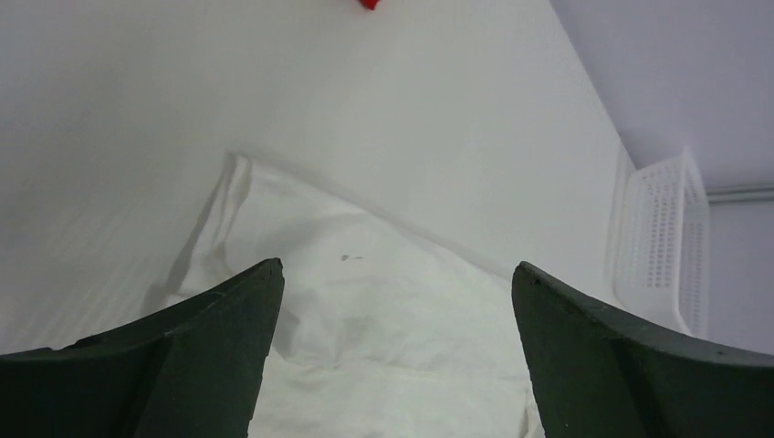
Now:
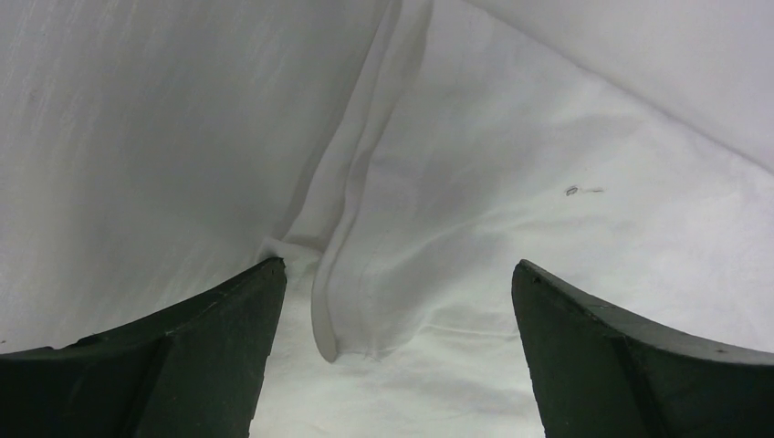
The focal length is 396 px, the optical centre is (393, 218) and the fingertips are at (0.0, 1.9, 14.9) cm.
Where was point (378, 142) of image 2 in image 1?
[228, 235]
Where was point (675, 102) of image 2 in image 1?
[379, 207]
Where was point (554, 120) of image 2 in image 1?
[321, 216]
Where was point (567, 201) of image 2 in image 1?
[344, 265]
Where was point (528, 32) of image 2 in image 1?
[299, 177]
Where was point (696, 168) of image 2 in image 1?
[405, 242]
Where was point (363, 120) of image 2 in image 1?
[219, 222]
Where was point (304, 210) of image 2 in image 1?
[188, 274]
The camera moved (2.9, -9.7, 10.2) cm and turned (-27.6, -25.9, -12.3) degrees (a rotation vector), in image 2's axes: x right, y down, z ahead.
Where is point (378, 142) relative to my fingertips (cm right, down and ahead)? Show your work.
In image 1: (228, 235)
Lens distortion: small
With the camera's turn undone = (228, 235) rotated by (27.6, 25.9, 12.3) degrees = (432, 18)
Shift in y = 18 - 142 = -124 px
Pixels from centre = 18 - 218 = -200 px
Depth = (focal length × move down - pixels from centre × move ahead) / shift = (396 × (-9.7) - (-200) × 10.2) / (-124) = (-3841.2 - (-2040)) / (-124) = -1801.2 / (-124) = 14.5 cm
Right of the camera = (x - centre x) × depth / focal length = (378 - 393) × 14.5 / 396 = -0.5 cm
Down from the camera = (y - centre y) × depth / focal length = (142 - 218) × 14.5 / 396 = -2.8 cm
From the fingertips = (right, down, depth) - fingertips = (-0.5, -2.8, 14.5) - (0.0, 1.9, 14.9) = (-0.5, -4.7, -0.4) cm
Between the fingers? no
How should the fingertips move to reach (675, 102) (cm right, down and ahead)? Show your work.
In image 1: (379, 207)
Lens distortion: small
With the camera's turn undone = (379, 207) rotated by (27.6, 25.9, 12.3) degrees = (612, 1)
Shift in y = 1 - 102 = -101 px
Pixels from centre = 1 - 218 = -217 px
Depth = (focal length × move down - pixels from centre × move ahead) / shift = (396 × (-9.7) - (-217) × 10.2) / (-101) = (-3841.2 - (-2213.4)) / (-101) = -1627.8 / (-101) = 16.1 cm
Right of the camera ≈ 11.7 cm
Down from the camera ≈ -4.8 cm
From the fingertips = (right, down, depth) - fingertips = (11.7, -4.8, 16.1) - (0.0, 1.9, 14.9) = (11.7, -6.7, 1.2) cm
Between the fingers? no
